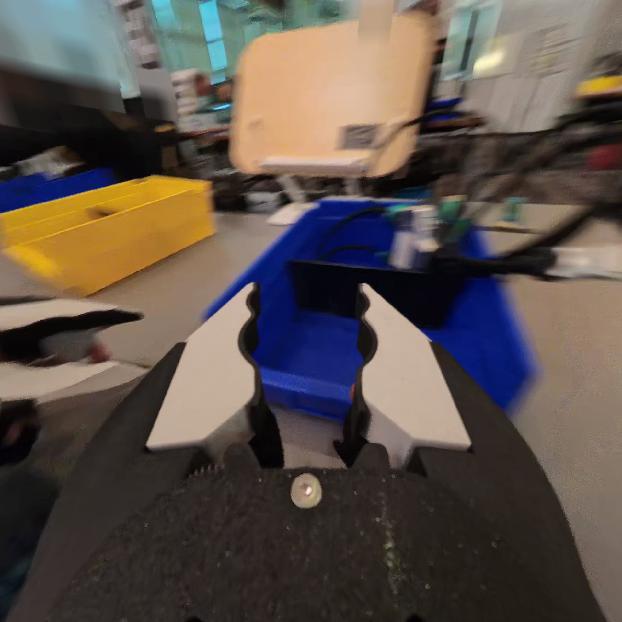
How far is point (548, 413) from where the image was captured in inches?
8.83

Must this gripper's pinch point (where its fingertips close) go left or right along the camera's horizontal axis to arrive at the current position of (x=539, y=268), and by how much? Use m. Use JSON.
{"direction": "right", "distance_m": 0.167}

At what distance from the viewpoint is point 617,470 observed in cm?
18.9

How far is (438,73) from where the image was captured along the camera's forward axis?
5.200ft

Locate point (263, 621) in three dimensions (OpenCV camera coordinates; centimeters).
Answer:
(-0.7, 4.3, 3.6)

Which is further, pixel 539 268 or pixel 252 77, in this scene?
pixel 252 77

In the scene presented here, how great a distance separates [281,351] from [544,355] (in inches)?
10.94

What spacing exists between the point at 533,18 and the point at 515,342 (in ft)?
19.64

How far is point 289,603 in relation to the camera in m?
0.04

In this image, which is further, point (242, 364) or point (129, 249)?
point (129, 249)

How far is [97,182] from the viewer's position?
2.733ft

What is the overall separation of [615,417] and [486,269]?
0.16 m

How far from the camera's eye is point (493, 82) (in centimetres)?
405.6

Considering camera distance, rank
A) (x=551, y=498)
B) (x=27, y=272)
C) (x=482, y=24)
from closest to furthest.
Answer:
(x=551, y=498), (x=27, y=272), (x=482, y=24)

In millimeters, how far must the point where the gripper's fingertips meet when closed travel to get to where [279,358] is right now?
155

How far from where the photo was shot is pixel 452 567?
4.1 cm

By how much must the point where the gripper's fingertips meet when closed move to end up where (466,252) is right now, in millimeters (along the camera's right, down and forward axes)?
(176, -51, 143)

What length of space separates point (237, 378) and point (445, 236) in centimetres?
27.1

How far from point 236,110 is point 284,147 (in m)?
0.13

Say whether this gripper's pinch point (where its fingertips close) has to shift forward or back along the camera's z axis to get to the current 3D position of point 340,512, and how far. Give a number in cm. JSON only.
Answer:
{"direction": "back", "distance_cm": 10.6}

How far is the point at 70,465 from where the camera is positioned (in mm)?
215

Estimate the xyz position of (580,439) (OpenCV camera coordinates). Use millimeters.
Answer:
(213, 102, 207)

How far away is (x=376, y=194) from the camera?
2.12 m

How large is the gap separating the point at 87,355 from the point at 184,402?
0.22 metres

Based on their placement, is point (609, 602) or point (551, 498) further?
point (609, 602)

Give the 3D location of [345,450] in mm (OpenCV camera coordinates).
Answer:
(28, 112, 209)

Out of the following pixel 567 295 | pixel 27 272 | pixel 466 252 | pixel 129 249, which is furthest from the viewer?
pixel 27 272
